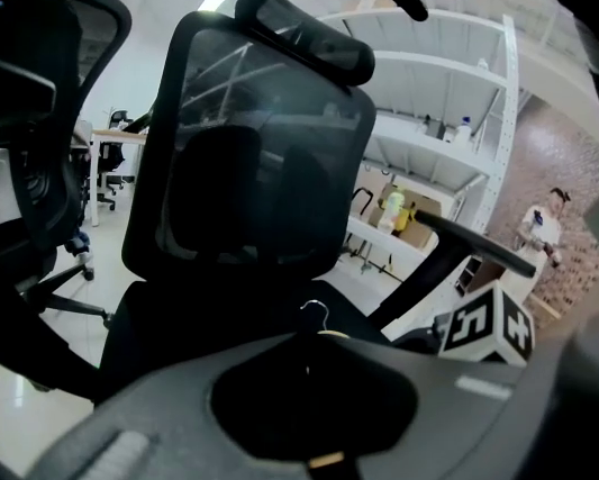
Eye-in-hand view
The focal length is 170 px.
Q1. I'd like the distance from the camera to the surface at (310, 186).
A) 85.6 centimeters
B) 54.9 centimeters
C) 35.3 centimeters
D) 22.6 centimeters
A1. C

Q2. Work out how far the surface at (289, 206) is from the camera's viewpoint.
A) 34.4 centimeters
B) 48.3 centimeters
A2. A

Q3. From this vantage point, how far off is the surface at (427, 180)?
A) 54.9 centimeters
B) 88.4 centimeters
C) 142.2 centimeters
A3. B

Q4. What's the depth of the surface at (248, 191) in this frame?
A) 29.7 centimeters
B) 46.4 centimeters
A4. A

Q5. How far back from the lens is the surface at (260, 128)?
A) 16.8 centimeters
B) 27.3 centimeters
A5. B

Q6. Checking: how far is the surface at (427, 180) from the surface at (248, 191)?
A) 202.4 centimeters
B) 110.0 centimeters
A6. B

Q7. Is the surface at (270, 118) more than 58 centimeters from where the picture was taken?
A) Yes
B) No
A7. B

